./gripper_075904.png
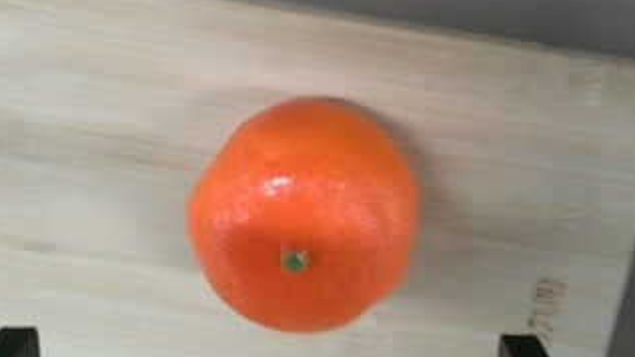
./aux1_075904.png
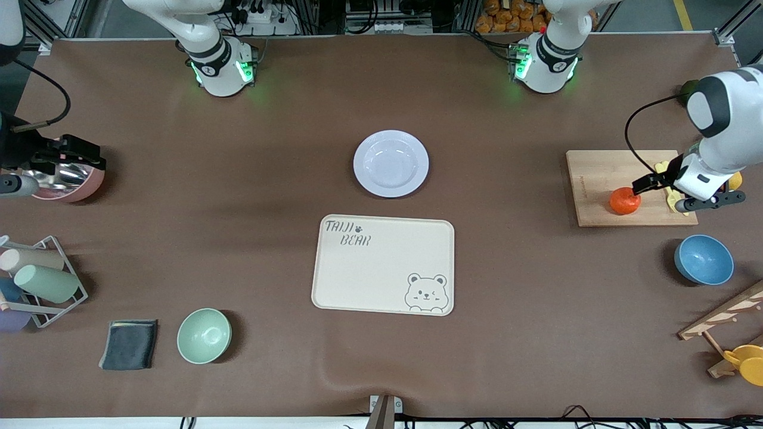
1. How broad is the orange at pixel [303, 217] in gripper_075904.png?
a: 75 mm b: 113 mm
a
